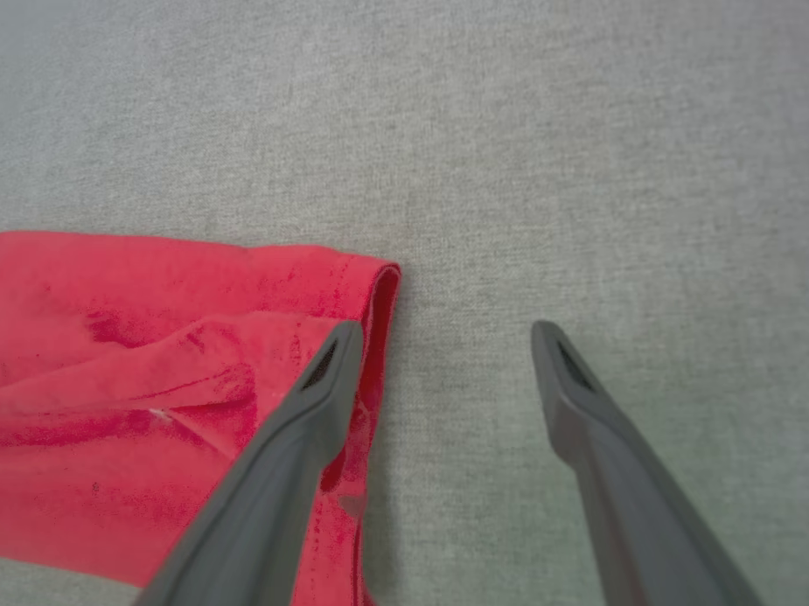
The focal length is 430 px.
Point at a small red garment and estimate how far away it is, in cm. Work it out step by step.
Location: (97, 356)
Edge pixels: (123, 580), (142, 237)
Size in pixels = sqrt((142 - 123)^2 + (580 - 237)^2) = 344 px
Actual size ≈ 12.9 cm
Distance from the camera = focal length * actual size / size in pixels = 430 * 12.9 / 344 = 16.1 cm
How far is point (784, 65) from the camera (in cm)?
13.6
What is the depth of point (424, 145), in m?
0.159
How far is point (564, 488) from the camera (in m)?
0.125
